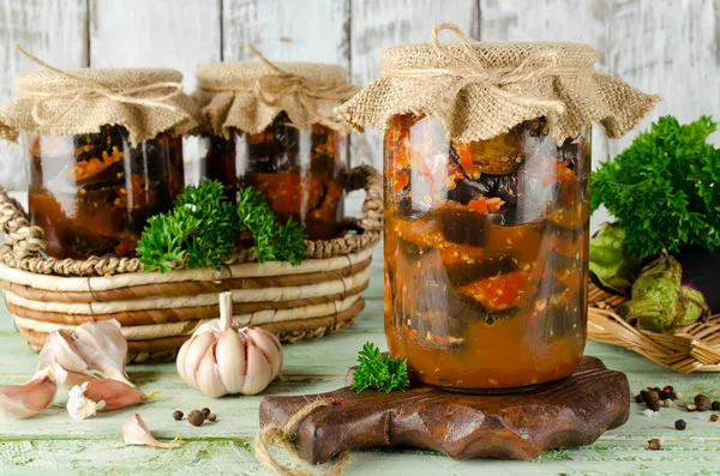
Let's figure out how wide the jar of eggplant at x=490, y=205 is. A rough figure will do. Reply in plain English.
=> Edge to edge, the jar of eggplant at x=490, y=205 spans 10 cm.
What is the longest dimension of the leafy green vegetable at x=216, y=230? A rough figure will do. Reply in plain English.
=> The true length of the leafy green vegetable at x=216, y=230, not its pixel size, is 9 cm.
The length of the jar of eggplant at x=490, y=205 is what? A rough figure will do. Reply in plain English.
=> At its longest, the jar of eggplant at x=490, y=205 measures roughly 17 cm.
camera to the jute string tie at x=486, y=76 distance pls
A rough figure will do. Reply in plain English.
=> The camera sees the jute string tie at x=486, y=76 at a depth of 66 cm.
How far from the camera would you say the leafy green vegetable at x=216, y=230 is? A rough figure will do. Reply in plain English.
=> Along the camera's viewing axis, the leafy green vegetable at x=216, y=230 is 83 cm out.
